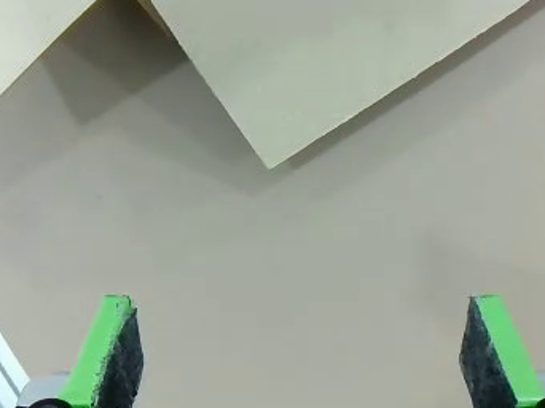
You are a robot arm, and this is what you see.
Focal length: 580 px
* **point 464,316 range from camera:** 36.2 centimetres
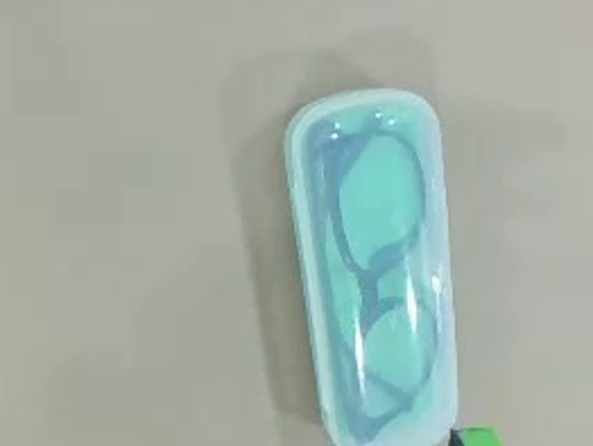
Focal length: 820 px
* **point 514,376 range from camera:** 39.3 centimetres
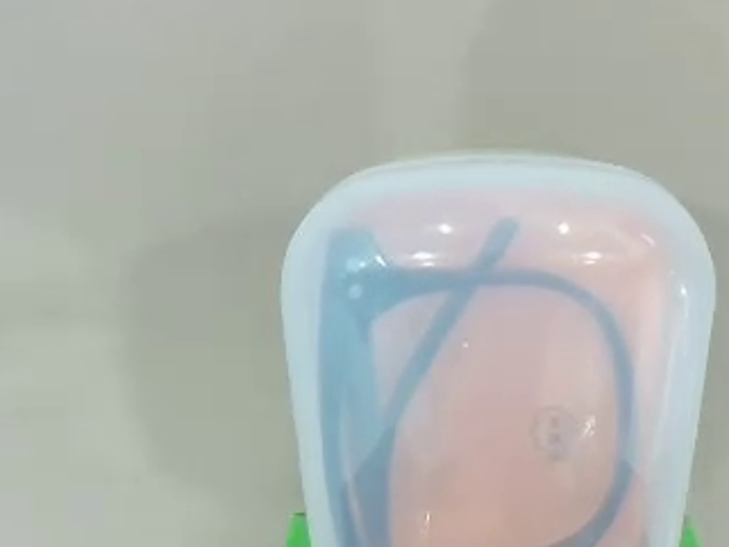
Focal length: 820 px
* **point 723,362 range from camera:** 20.5 centimetres
